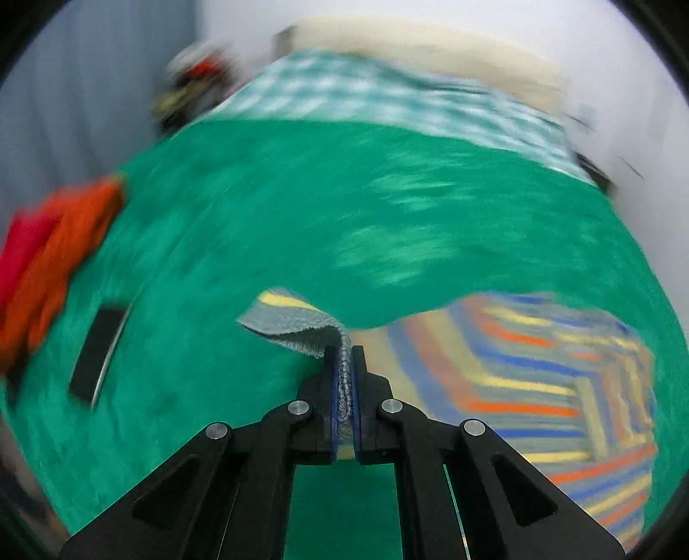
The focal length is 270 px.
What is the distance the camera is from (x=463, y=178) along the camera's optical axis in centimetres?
48.6

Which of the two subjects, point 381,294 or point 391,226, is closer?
point 381,294

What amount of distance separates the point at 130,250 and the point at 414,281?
1.425 ft

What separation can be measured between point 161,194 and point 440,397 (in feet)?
1.947

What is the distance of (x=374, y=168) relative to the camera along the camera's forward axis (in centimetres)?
48.8

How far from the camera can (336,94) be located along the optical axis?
90.8 cm

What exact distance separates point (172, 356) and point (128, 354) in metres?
0.070

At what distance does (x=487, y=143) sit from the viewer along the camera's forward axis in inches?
28.36

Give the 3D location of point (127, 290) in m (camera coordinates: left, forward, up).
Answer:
(0.296, 0.283, -0.006)

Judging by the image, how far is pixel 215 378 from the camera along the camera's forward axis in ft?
0.713

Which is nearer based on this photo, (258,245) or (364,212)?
(258,245)

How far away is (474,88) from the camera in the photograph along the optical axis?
2.831 feet

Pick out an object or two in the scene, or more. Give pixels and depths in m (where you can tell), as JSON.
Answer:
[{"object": "grey cuff", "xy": [293, 319], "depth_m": 0.140}, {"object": "checked sheet", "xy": [366, 104], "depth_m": 0.868}, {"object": "dark phone", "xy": [97, 353]}]

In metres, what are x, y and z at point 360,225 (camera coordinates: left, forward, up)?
(-0.027, 0.361, 0.084)

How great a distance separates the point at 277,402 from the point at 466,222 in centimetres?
36.4

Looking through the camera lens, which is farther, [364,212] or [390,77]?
[390,77]

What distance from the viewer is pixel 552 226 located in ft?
1.305

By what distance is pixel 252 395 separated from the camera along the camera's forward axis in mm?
210
